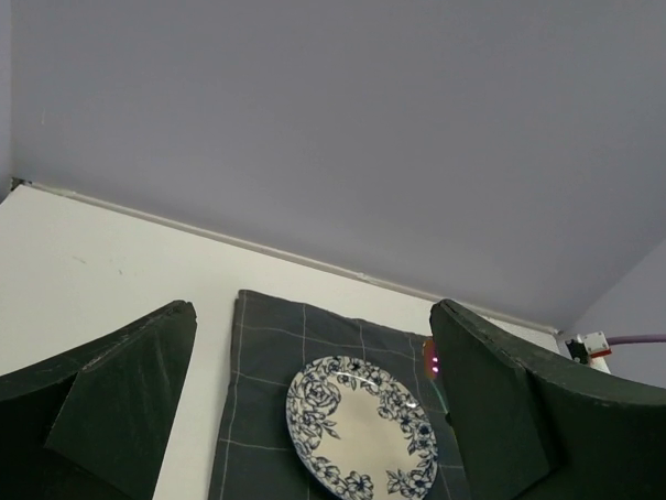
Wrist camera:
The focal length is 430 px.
> Distance of point (276, 357) from the lens? Give it in inches.
22.9
> How far into the scene is the plate at (361, 447), counting from the camera? Give it in inches.
20.8
> What depth does the camera see point (549, 438) at? Give it in inches.
2.8
> How far away from the viewer does point (545, 161) sit? Give it in inches.
29.7
> What's the straight distance from point (422, 117) over to the plate at (361, 447)? Give it in inches.
19.4
> How far into the scene is point (284, 19), counting from the camera? Give it in inches.
23.0
